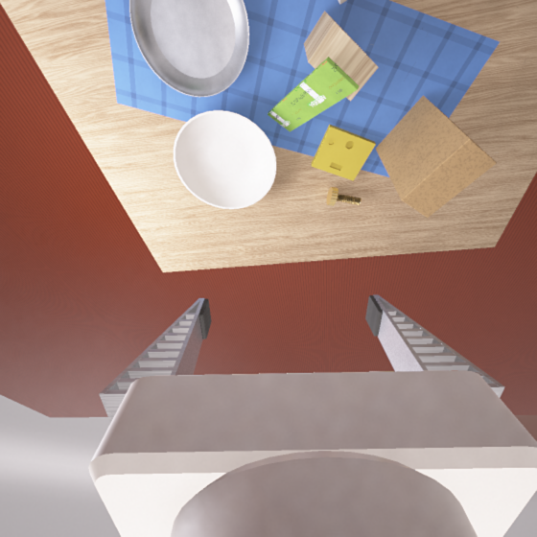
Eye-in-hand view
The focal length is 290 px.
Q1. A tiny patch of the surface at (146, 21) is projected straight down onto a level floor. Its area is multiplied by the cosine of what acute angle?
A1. 29°

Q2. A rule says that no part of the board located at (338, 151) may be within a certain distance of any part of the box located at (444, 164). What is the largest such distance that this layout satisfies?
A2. 0.009 m

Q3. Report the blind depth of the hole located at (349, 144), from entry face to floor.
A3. 0.006 m

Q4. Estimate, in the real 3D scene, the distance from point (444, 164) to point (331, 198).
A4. 0.233 m

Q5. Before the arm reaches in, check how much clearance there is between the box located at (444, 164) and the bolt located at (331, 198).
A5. 0.089 m

